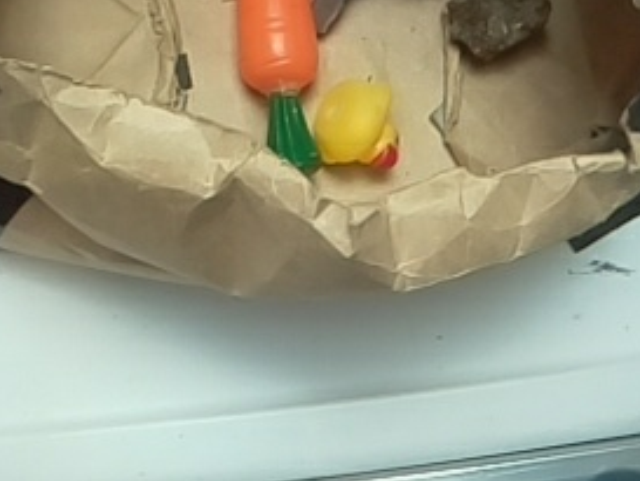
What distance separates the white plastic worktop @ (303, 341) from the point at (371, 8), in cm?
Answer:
13 cm
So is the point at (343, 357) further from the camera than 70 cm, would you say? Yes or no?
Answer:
no
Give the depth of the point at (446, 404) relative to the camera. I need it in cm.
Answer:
30 cm
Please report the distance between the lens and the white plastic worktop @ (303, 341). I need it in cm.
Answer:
30 cm
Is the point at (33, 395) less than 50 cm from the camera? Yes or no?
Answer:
yes
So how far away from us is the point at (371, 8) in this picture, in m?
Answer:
0.30 m
